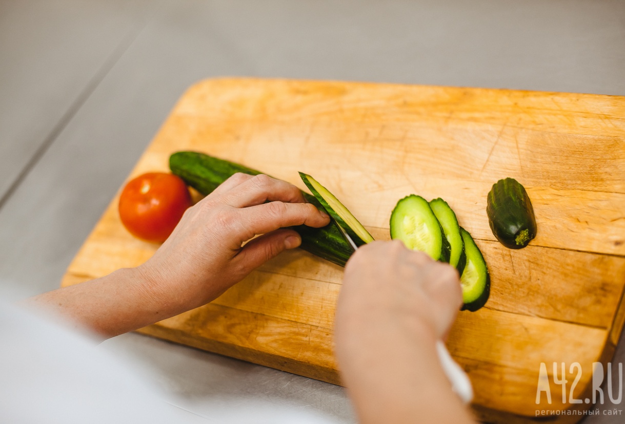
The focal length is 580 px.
[request] depth check: the cucumber at pixel (223, 169) beyond the cucumber slice at pixel (474, 276)?
a: No
b: Yes
[reply] b
[request] Find which of the spot at pixel (399, 44) and the spot at pixel (446, 134) lies farther from the camera.
a: the spot at pixel (399, 44)
b: the spot at pixel (446, 134)
[reply] a
[request] Give me the depth of the red tomato.
a: 0.30m
b: 0.20m
c: 0.45m
[reply] c
[request] Next, the distance between the red tomato at pixel (153, 205) and the cucumber at pixel (223, 169).
a: 0.06m
b: 0.03m
c: 0.02m
d: 0.11m
[reply] a
[request] Tell me which of the spot at pixel (543, 304) and the spot at pixel (130, 342) is more distant from the lens.
a: the spot at pixel (543, 304)
b: the spot at pixel (130, 342)
[reply] b
[request] The spot at pixel (399, 44) is how far from the cucumber slice at pixel (474, 276)?
a: 0.19m
b: 0.13m
c: 0.44m
d: 0.29m
[reply] d
[request] What's the distance between the spot at pixel (130, 342) and the spot at pixel (446, 134)?
a: 1.11m
b: 0.30m
c: 0.46m
d: 0.71m
[reply] b
